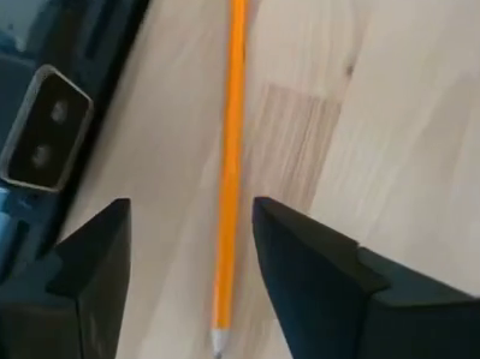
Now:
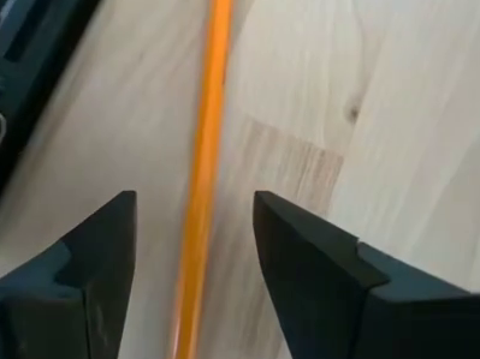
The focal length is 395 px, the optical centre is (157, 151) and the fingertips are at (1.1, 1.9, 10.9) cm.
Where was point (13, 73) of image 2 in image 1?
[92, 67]
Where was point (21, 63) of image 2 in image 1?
[96, 58]
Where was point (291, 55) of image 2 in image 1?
[297, 28]
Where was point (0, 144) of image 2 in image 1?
[89, 117]
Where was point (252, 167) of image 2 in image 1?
[269, 119]
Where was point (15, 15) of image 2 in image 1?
[89, 25]
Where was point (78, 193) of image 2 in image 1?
[144, 147]
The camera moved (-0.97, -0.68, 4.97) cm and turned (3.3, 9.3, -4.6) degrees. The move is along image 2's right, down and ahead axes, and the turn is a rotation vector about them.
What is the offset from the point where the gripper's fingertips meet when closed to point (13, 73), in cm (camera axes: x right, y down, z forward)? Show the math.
Match in image 1: (92, 67)
Lens distortion: small
With the camera's turn undone = (92, 67) rotated by (-3.3, -9.3, 4.6) degrees = (31, 80)
Parallax in x = 31 - 13 = 18 px
Pixels from centre = 31 - 157 = -126 px
Depth = (focal length * move right - pixels from centre * move ahead) / parallax = (395 * (-0.97) - (-126) * 4.97) / 18 = (-383.15 - (-626.22)) / 18 = 243.07 / 18 = 13.5 cm
Right of the camera = (x - centre x) * depth / focal length = (13 - 157) * 13.5 / 395 = -4.9 cm
Down from the camera = (y - centre y) * depth / focal length = (73 - 151) * 13.5 / 395 = -2.7 cm
Offset = (right, down, depth) - fingertips = (-4.9, -2.7, 13.5) - (1.1, 1.9, 10.9) = (-6.0, -4.6, 2.6) cm
If I closed now, would that point be between the fingertips? no
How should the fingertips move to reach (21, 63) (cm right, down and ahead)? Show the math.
Match in image 1: (96, 58)
Lens distortion: small, but there's too little parallax to triangulate reliably
Estimated depth ~ 13.0 cm
Right of the camera = (x - centre x) * depth / focal length = (21 - 157) * 13.0 / 395 = -4.5 cm
Down from the camera = (y - centre y) * depth / focal length = (63 - 151) * 13.0 / 395 = -2.9 cm
Offset = (right, down, depth) - fingertips = (-4.5, -2.9, 13.0) - (1.1, 1.9, 10.9) = (-5.6, -4.8, 2.1) cm
If I closed now, would that point be between the fingertips? no
